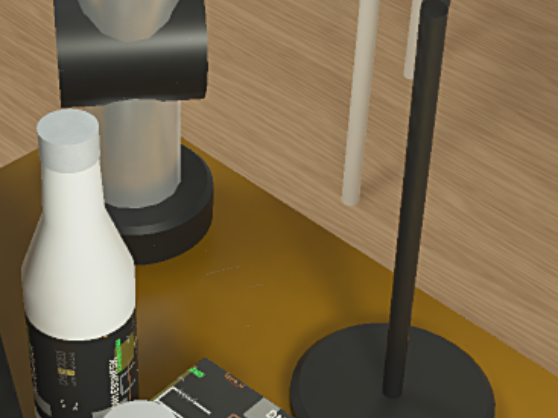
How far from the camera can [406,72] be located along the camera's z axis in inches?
94.14

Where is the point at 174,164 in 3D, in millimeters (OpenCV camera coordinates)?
(-71, -30, 906)

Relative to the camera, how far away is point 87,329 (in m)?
0.690

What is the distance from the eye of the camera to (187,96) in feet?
2.808

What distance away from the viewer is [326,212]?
2100 mm

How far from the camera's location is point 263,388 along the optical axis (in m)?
0.831

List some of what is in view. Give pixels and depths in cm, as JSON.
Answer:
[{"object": "bottle", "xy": [76, 294], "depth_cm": 67.7}]

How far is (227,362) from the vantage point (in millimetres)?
846

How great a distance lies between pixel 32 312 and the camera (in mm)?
695

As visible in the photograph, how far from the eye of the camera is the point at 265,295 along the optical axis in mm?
896
